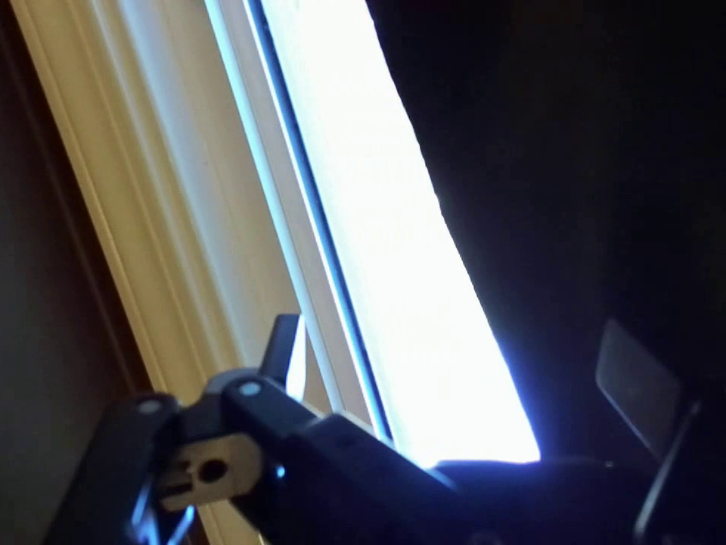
Where along the depth axis is point (170, 324), counting from the camera (centimeters)? Leave out the unit.

34.8

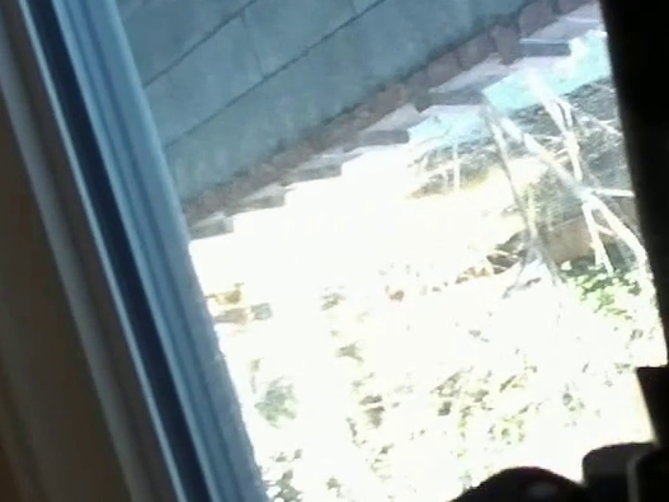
Where along the depth axis is point (50, 362), counting from the camera (centimeters)? Leave out the unit.

56.0

